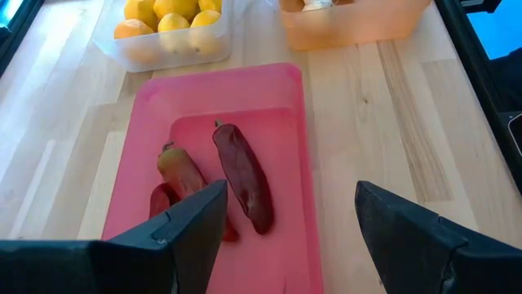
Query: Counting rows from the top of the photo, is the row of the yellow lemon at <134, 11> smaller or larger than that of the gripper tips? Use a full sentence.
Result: The row number is smaller for the yellow lemon at <134, 11>.
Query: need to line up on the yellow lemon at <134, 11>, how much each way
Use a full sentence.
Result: To point right at the yellow lemon at <134, 11>, I need to shift 21.1 centimetres left and 11.8 centimetres up.
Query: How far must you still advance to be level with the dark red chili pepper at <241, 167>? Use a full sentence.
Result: Ignoring sideways offset, the dark red chili pepper at <241, 167> is ahead of the fingertips along the approach axis by 15.6 centimetres.
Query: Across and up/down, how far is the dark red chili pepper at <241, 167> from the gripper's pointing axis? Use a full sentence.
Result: The alignment correction needed for the dark red chili pepper at <241, 167> in the gripper's frame is 3.3 centimetres left and 5.6 centimetres down.
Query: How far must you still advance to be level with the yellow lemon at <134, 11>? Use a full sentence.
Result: Only counting the approach direction, the yellow lemon at <134, 11> is forward of the fingertip plane by 35.8 centimetres.
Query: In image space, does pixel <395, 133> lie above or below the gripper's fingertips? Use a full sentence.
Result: Pixel <395, 133> appears above the gripper's fingertips in the picture.
